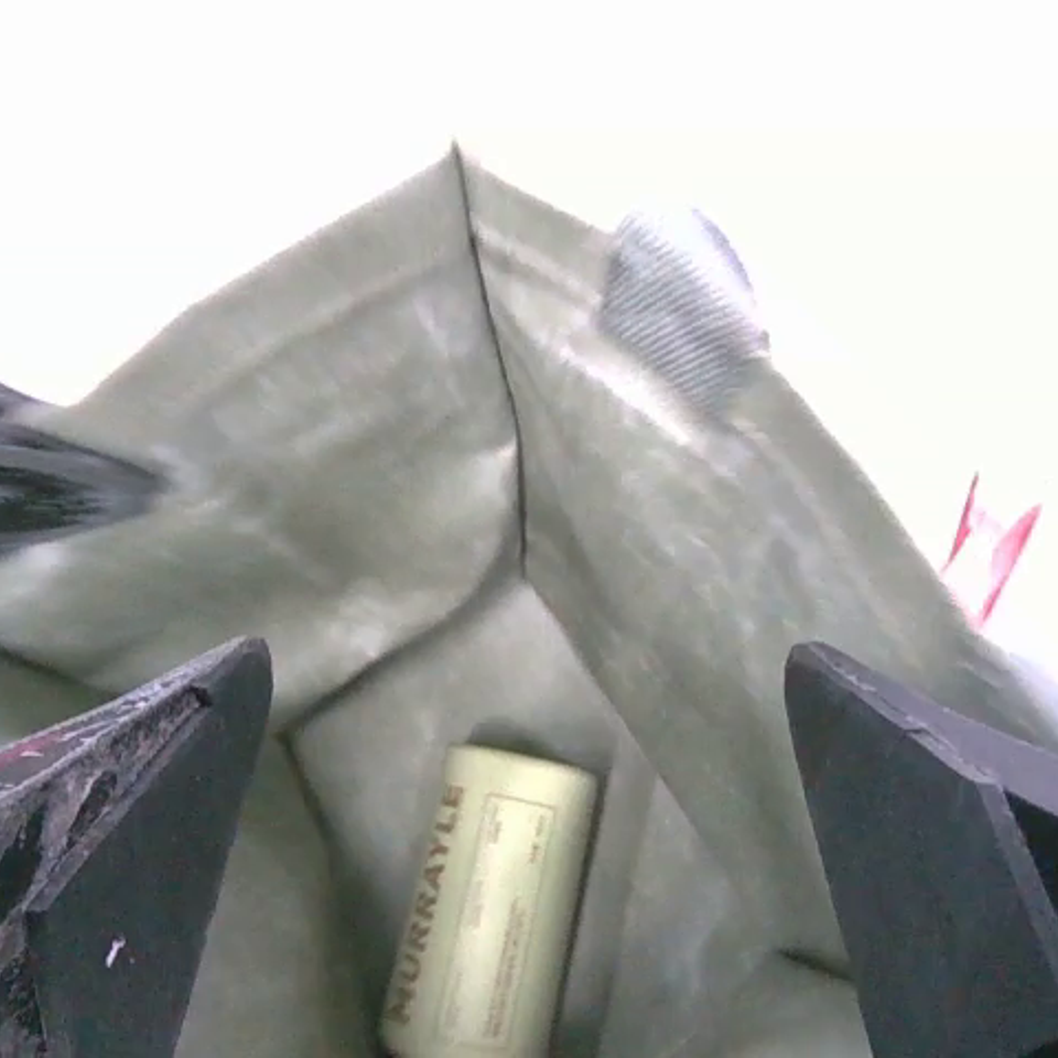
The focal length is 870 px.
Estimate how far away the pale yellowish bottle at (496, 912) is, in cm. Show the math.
Actual size ≈ 6.5 cm
Edge pixels: (417, 895), (572, 929)
Size in the image = √((572 - 417)² + (929 - 895)²) = 159 px
Depth = focal length × actual size / size in the image = 870 × 6.5 / 159 = 35.6 cm
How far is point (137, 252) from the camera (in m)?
0.50
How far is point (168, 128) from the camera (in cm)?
52.3
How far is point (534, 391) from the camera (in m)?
0.25
